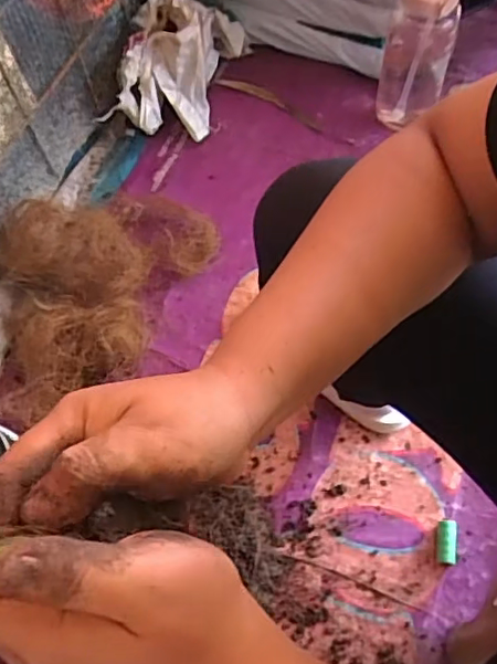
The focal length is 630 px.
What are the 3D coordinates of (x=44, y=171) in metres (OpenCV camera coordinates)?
(-0.330, -0.261, 1.031)

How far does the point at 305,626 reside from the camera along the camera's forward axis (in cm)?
75.9

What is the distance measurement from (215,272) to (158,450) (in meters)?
0.751

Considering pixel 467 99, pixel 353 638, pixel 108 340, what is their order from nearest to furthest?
pixel 467 99 < pixel 353 638 < pixel 108 340

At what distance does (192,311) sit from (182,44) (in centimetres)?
43.8

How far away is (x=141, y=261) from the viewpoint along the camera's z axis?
91.6cm

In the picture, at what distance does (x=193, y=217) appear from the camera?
992mm

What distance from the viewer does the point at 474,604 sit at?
0.759 metres

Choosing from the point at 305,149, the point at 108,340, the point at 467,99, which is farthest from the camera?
the point at 305,149

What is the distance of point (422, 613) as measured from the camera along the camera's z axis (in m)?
0.760

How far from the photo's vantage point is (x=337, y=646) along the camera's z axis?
747 mm

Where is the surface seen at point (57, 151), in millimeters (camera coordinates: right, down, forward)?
(-315, -299, 1049)

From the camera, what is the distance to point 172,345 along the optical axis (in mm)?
928

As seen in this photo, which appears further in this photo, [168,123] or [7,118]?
[168,123]

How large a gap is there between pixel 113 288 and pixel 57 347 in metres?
0.114

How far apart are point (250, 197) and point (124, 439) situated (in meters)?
0.863

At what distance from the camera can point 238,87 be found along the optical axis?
3.824ft

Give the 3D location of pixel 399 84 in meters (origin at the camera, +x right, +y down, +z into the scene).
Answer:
(0.261, -0.428, 1.056)

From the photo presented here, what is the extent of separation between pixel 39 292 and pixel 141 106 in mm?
382

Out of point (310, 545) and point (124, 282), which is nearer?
point (310, 545)

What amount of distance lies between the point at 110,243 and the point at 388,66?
56.4cm

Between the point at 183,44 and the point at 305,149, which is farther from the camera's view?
the point at 305,149

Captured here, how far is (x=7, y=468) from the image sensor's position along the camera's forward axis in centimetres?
25.5
